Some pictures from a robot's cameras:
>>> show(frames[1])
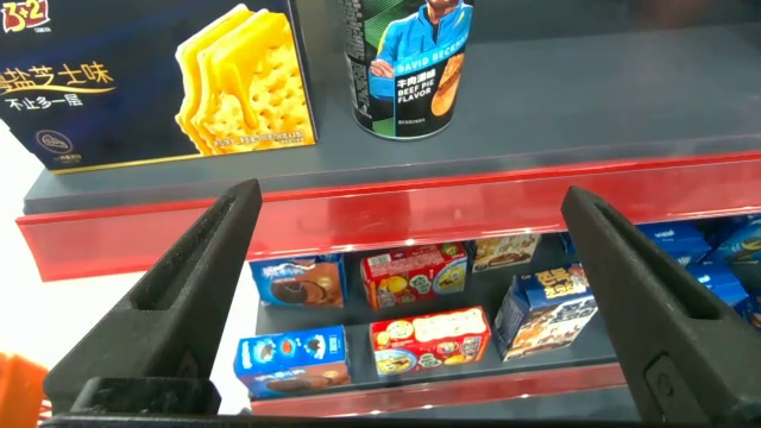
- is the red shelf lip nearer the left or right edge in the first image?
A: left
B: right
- B
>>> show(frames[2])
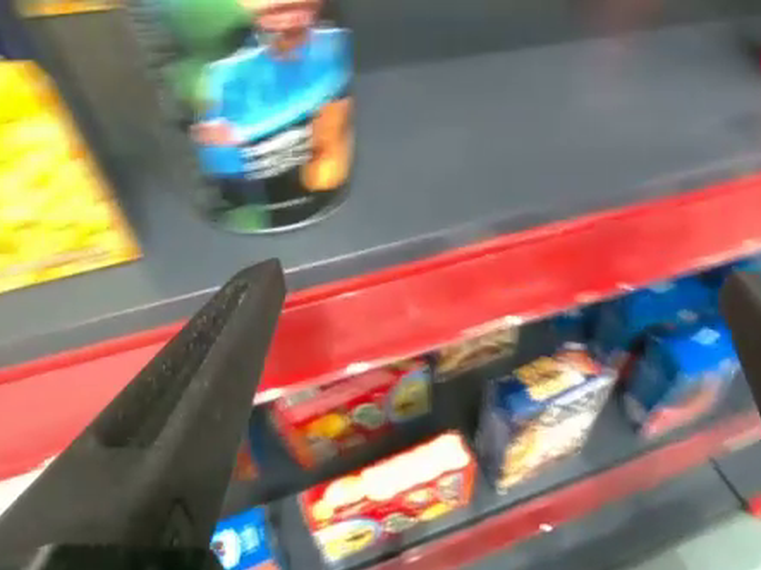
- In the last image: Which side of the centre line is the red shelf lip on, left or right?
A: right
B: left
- B
